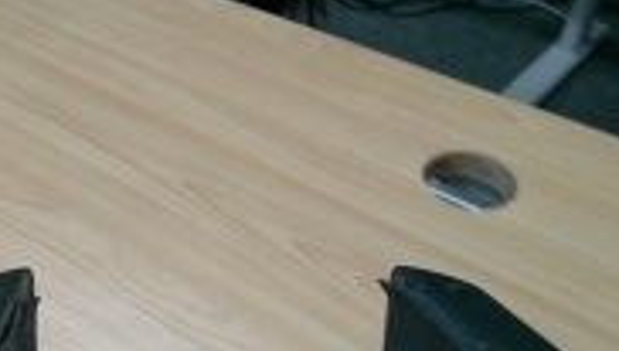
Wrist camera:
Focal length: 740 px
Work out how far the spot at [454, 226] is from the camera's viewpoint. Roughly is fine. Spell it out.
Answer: Forty-one centimetres.
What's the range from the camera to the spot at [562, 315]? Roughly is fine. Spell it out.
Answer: Thirty-seven centimetres.
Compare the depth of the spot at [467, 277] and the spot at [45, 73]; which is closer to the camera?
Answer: The spot at [467, 277].
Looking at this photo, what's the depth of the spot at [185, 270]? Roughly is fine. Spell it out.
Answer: Thirty-six centimetres.
